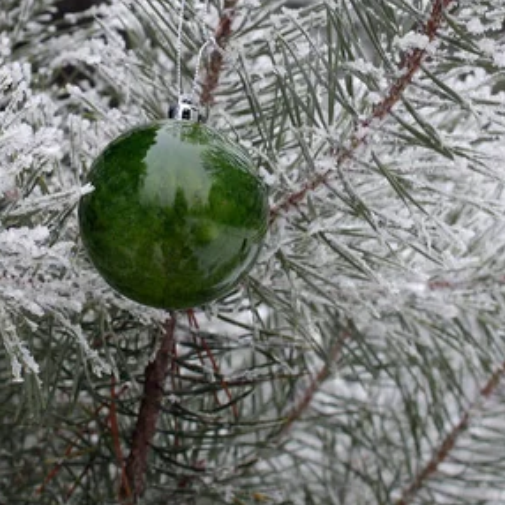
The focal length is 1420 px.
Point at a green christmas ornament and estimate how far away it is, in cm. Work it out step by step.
Pixel: (173, 212)
Endpoints: (161, 308), (188, 101)
Apparent size = sqrt((188 - 161)**2 + (308 - 101)**2) = 209 px
Physical size ~ 7.1 cm
Distance from the camera = focal length * physical size / apparent size = 1420 * 7.1 / 209 = 48.2 cm
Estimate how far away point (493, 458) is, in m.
0.713
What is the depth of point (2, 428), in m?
0.698
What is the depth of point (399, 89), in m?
0.506
